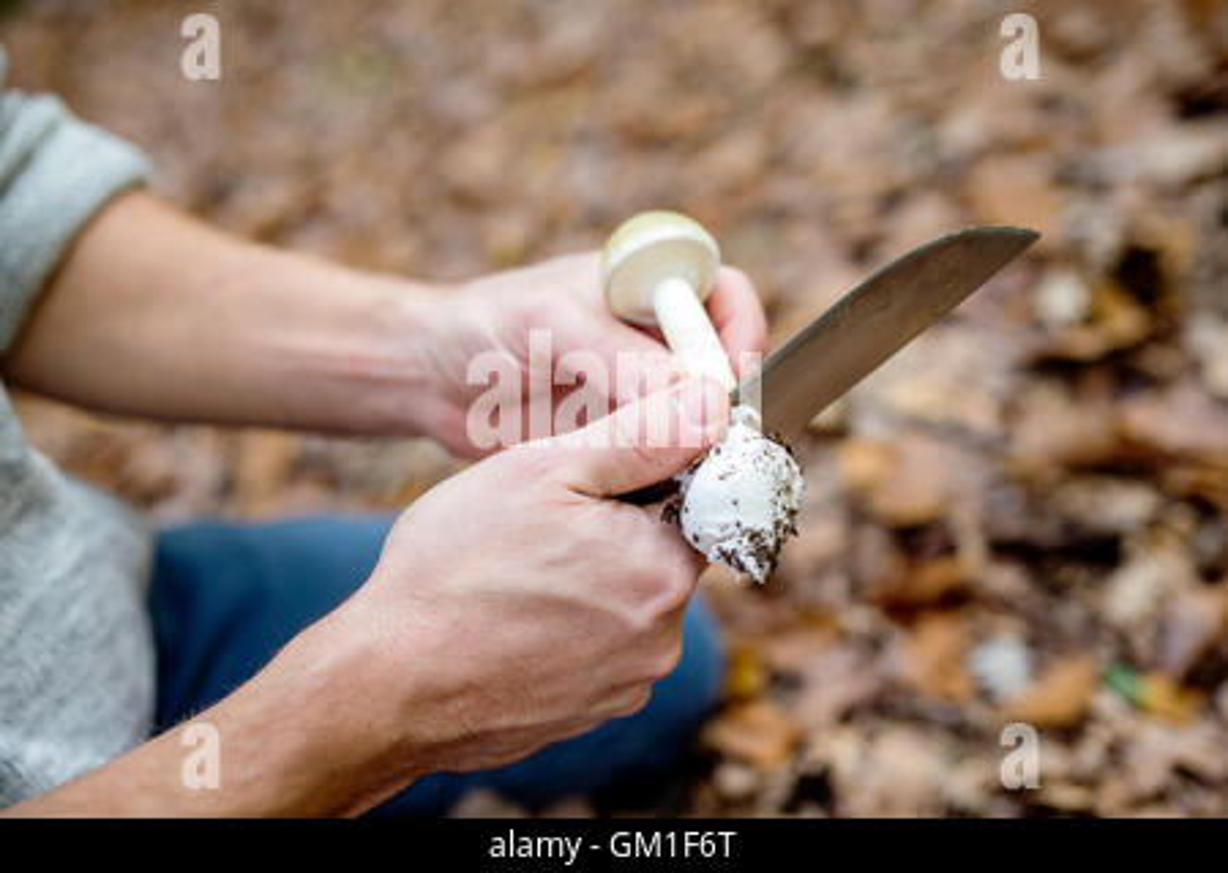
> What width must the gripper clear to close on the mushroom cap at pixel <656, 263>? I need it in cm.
approx. 4.2 centimetres
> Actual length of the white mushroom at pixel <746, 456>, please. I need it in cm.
approx. 12.9 centimetres
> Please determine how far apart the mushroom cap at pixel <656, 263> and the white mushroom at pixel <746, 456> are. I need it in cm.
approx. 8.7 centimetres
